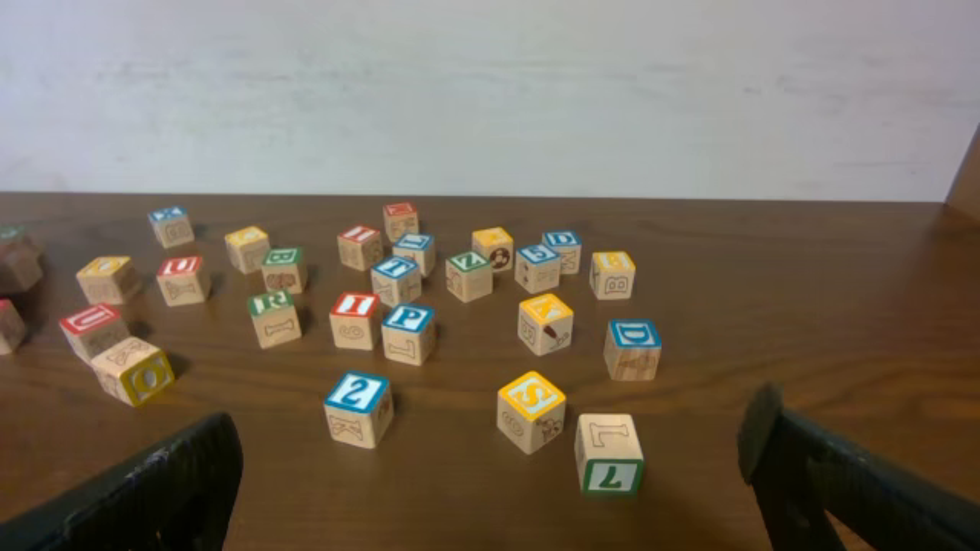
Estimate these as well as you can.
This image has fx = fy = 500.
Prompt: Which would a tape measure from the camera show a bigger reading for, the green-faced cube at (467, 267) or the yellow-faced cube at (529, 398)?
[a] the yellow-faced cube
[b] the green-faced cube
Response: b

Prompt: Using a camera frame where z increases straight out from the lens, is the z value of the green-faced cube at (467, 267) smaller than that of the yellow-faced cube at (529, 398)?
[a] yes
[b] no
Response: b

